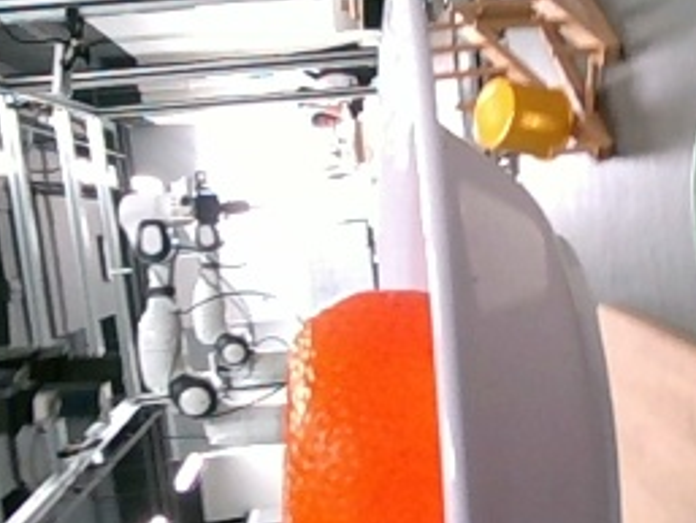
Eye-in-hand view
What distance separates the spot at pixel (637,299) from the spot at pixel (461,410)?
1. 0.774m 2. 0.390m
1. 0.774m
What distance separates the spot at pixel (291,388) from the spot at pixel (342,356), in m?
0.015m.
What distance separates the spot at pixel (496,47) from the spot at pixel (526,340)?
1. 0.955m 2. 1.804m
1. 0.955m
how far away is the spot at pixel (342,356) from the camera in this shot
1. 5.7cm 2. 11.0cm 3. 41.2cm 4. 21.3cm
4. 21.3cm
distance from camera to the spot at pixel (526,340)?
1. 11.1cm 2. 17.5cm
2. 17.5cm
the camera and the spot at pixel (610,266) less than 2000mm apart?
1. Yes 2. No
1. Yes
